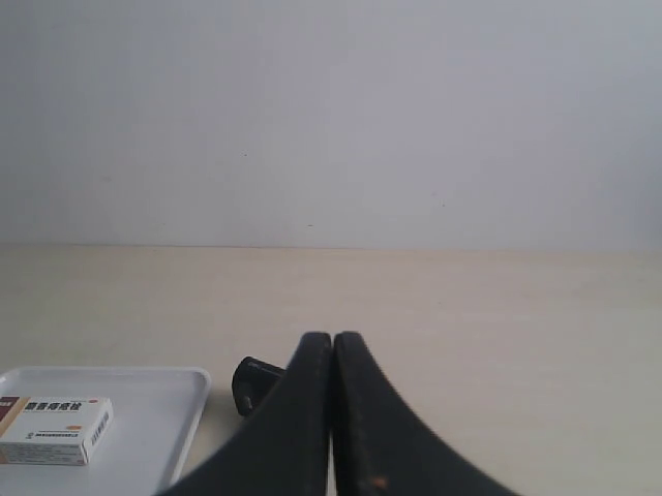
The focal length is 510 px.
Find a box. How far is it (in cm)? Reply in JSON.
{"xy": [44, 431], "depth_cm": 49.1}
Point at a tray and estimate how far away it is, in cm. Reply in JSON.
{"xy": [139, 459], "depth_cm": 49.8}
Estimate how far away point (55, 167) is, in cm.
80.8
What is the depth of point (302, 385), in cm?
9.0
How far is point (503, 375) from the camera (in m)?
0.578
